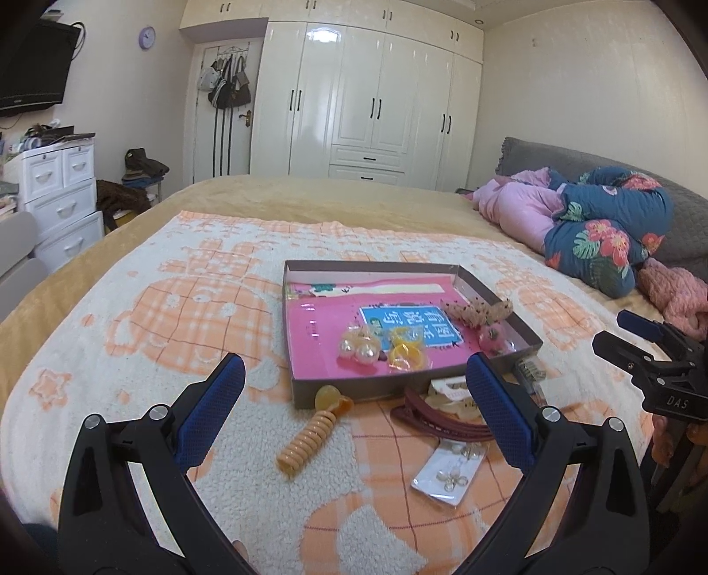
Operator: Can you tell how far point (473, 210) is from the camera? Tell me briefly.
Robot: Depth: 138.8 cm.
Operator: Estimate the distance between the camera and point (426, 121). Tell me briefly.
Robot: 243.7 cm.
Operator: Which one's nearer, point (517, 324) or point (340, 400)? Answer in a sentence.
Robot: Point (340, 400) is closer.
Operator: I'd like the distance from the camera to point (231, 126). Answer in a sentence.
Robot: I'd estimate 253.6 cm.
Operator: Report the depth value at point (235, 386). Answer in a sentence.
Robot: Point (235, 386) sits about 9.5 cm away.
